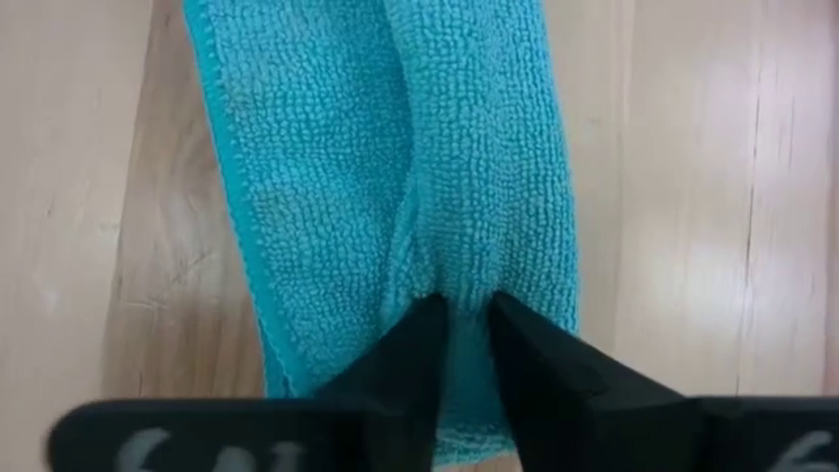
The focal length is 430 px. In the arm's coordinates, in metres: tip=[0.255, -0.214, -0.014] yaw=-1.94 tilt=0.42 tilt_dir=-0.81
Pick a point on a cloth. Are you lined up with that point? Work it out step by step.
Cloth: at (468, 321)
Spot straight below the gripper: (462, 314)
Offset right in the image ~ -0.002 m
Offset up in the image ~ 0.000 m
Image right, in the arm's axes = (cos(yaw), sin(yaw)) = (cos(-1.94), sin(-1.94)) = (-0.361, -0.933)
Image up, in the arm's axes = (-sin(yaw), cos(yaw)) = (0.933, -0.361)
Move = offset right * image right + offset up * image up = -0.002 * (-0.361, -0.933) + 0.000 * (0.933, -0.361) = (0.001, 0.002) m
Target = tip + move = (0.255, -0.214) + (0.001, 0.002) = (0.256, -0.212) m
Distance to move = sqrt(0.001**2 + 0.002**2) = 0.002 m
Lined up (within 0.02 m)? 0.002 < 0.02, so yes
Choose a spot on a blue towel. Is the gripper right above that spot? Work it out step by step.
Blue towel: at (462, 268)
Spot straight below the gripper: (462, 314)
Offset right in the image ~ -0.004 m
Offset up in the image ~ 0.012 m
Image right, in the arm's axes = (cos(yaw), sin(yaw)) = (cos(-1.94), sin(-1.94)) = (-0.361, -0.933)
Image up, in the arm's axes = (-sin(yaw), cos(yaw)) = (0.933, -0.361)
Move = offset right * image right + offset up * image up = -0.004 * (-0.361, -0.933) + 0.012 * (0.933, -0.361) = (0.013, -0.001) m
Target = tip + move = (0.255, -0.214) + (0.013, -0.001) = (0.268, -0.215) m
Distance to move = sqrt(0.013**2 + (-0.001)**2) = 0.013 m
Lined up (within 0.02 m)? 0.013 < 0.02, so yes
